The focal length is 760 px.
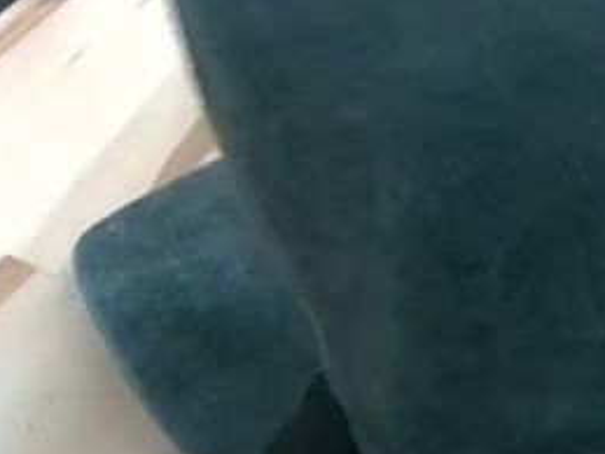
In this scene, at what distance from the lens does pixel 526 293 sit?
6.8cm

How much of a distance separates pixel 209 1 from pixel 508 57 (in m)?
0.030

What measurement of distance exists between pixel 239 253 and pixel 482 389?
20.6 cm

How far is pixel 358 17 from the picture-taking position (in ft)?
0.233

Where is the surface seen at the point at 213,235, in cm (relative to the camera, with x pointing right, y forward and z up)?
(-3.2, 27.9, -0.3)

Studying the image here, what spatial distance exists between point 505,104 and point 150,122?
31.8 centimetres

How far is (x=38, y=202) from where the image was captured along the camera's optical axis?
32.9 cm

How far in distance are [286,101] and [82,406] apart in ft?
0.740

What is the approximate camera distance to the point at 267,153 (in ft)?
0.257

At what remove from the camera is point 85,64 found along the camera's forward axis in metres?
0.390

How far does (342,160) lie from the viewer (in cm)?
7.3

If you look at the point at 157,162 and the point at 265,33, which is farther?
the point at 157,162

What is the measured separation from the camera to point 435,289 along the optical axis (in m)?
0.070

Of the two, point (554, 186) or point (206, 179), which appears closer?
point (554, 186)

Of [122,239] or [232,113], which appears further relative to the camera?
[122,239]

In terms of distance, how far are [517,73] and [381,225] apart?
0.018 meters

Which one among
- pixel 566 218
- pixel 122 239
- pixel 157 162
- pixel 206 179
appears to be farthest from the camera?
pixel 157 162

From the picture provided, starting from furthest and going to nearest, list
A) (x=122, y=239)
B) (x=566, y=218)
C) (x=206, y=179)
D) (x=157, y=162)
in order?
(x=157, y=162) → (x=206, y=179) → (x=122, y=239) → (x=566, y=218)

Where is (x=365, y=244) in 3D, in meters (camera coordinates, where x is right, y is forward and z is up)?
(0.006, 0.073, -0.002)

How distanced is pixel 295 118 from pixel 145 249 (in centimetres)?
21.0

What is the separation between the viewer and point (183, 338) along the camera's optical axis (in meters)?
0.253

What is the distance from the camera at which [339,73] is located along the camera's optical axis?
0.072 m

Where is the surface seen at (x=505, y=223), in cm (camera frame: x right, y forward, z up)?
(1.8, 6.8, 0.0)
